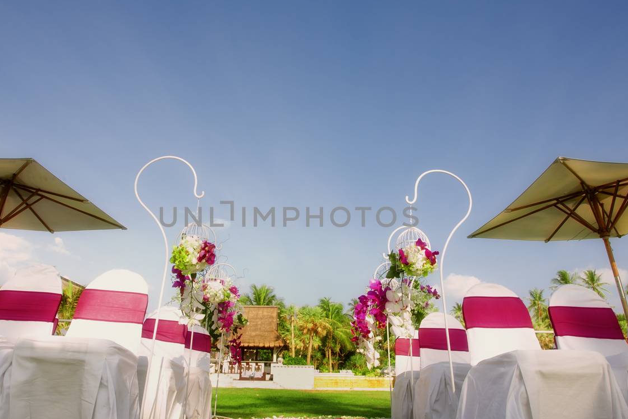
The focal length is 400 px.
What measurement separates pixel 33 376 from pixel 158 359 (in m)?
2.35

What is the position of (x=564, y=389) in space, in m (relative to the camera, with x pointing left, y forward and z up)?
(-1.97, 3.27, -1.43)

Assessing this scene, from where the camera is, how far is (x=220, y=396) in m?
13.4

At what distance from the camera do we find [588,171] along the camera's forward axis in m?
5.84

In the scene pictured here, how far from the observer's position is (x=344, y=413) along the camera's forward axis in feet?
29.8

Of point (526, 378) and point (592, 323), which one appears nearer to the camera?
point (526, 378)

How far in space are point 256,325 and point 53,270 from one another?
27.1 m

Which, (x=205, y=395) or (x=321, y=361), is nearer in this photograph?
(x=205, y=395)

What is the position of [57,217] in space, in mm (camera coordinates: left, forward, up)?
(4788, 7056, -155)

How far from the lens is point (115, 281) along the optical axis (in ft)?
17.2

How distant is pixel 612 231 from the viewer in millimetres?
7229

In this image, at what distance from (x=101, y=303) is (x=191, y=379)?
2.27m

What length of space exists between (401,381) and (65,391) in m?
5.51

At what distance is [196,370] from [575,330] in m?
5.61

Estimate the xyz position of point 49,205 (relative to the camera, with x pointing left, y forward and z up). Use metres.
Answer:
(4.74, 6.76, 0.05)

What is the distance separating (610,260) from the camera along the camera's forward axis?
678 centimetres

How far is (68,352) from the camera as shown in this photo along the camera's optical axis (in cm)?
318

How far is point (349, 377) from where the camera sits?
2372 centimetres

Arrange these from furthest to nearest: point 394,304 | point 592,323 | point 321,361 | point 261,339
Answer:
point 321,361
point 261,339
point 394,304
point 592,323

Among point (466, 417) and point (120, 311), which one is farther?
point (120, 311)

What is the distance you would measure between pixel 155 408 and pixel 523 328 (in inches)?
196

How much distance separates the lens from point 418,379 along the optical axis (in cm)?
621

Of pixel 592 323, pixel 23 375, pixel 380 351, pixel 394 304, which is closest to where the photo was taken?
pixel 23 375
